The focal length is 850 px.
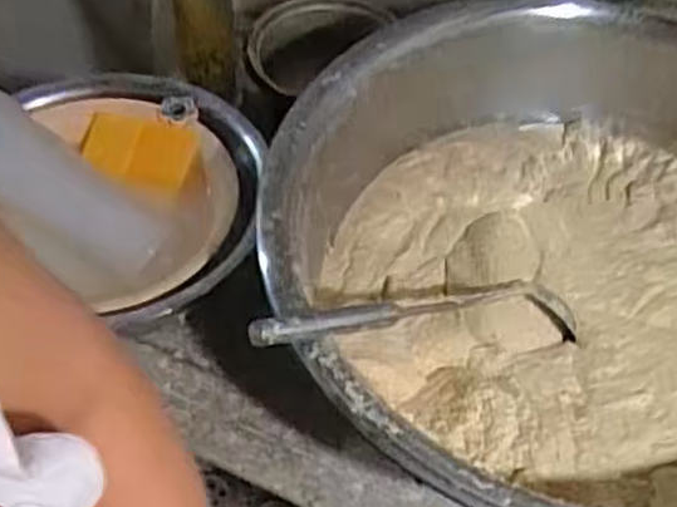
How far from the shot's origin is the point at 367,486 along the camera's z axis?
2.414 feet

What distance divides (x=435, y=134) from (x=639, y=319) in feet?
0.969

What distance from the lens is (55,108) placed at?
36.32 inches

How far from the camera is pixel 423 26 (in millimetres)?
869

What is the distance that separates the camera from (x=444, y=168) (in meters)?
0.911

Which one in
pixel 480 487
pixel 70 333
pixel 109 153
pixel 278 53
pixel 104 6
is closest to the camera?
pixel 70 333

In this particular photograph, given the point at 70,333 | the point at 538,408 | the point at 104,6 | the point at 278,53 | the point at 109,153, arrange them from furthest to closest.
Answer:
the point at 104,6 > the point at 278,53 > the point at 109,153 > the point at 538,408 > the point at 70,333

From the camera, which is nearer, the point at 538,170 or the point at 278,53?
the point at 538,170

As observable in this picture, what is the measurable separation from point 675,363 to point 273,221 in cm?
39.0

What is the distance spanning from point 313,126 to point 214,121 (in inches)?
6.31

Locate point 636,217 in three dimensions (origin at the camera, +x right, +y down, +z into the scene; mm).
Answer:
(304, -36, 870)

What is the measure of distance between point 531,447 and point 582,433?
5.4cm

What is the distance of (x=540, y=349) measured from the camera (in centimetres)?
79.0

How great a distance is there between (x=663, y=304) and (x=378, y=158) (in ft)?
1.074

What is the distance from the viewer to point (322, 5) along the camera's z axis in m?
1.081

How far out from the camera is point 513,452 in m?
0.709

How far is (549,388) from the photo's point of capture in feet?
2.496

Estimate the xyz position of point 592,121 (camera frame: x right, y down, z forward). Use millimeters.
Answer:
(283, -146, 963)

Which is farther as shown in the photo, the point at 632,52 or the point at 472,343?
the point at 632,52

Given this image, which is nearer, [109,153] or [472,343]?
[472,343]

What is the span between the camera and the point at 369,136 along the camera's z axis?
0.896m

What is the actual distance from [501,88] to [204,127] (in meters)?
0.321

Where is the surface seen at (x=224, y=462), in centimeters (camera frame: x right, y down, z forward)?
(-10.5, 19.2, 77.2)
